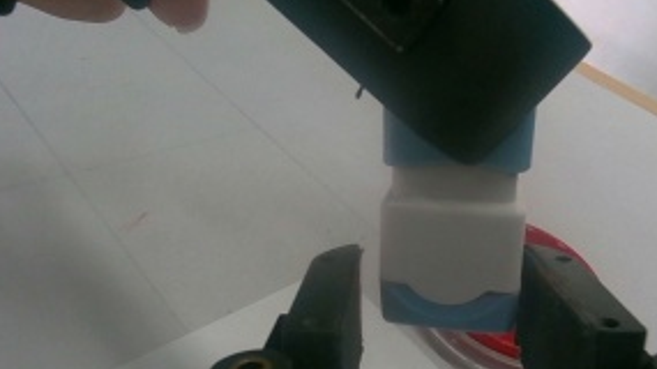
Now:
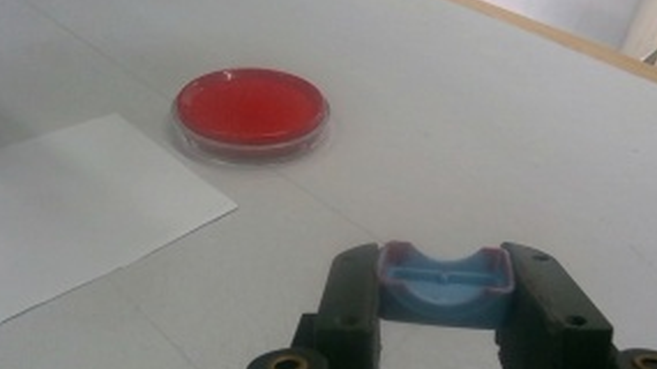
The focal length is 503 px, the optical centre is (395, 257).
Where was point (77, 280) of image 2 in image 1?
out of view
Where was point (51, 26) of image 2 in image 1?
[228, 106]
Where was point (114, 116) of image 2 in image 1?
hidden
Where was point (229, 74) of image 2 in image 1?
hidden
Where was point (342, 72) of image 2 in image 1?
[570, 211]
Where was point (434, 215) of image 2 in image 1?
out of view
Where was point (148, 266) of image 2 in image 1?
out of view
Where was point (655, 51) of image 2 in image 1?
out of view
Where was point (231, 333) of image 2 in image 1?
out of view
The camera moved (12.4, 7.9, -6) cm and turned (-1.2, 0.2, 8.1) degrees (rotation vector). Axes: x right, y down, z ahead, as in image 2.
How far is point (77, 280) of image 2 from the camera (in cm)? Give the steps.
Match in image 1: out of view, so can't triangulate
Depth ≈ 18.3 cm
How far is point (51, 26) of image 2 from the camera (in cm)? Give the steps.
Match in image 1: (228, 106)
Lens distortion: small
Without the rotation = (228, 106) rotated by (1.2, -0.2, -8.1) degrees = (205, 120)
Disparity in x = 205 − 51 = 154 px
Pixels from centre = 205 − 395 = -190 px
Depth = (focal length × move right − pixels from centre × move ahead) / disparity = (503 × 12.4 − (-190) × (-6)) / 154 = (6237.2 − 1140) / 154 = 5097.2 / 154 = 33.1 cm
